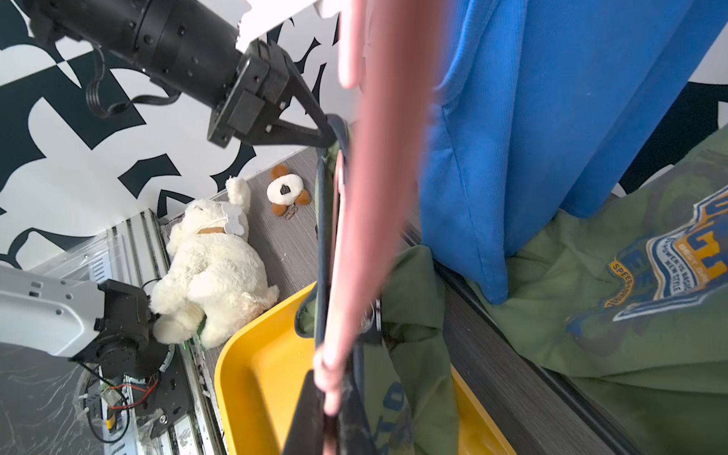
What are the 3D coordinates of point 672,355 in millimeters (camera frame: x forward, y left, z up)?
(206, -187, -72)

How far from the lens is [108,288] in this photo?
0.347 m

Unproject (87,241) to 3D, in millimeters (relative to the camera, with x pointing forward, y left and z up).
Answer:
(583, 566, -27)

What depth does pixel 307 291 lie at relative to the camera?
16.48 inches

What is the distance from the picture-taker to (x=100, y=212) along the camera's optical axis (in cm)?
56.9

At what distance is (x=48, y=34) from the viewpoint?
0.166 m

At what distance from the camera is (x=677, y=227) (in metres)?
0.311

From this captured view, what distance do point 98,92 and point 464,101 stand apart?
0.569 metres

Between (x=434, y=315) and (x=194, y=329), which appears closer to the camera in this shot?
(x=434, y=315)

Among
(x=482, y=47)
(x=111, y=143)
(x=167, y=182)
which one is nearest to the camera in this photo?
(x=482, y=47)

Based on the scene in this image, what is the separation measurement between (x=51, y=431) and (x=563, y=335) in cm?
65.2

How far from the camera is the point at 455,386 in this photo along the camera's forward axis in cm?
35.2

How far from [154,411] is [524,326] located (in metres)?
0.490

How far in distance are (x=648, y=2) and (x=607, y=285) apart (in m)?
0.257

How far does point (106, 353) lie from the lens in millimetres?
335

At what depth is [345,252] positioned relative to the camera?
62 millimetres

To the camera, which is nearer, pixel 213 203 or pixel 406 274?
pixel 406 274

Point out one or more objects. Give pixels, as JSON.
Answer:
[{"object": "pink wire hanger", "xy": [378, 149]}]
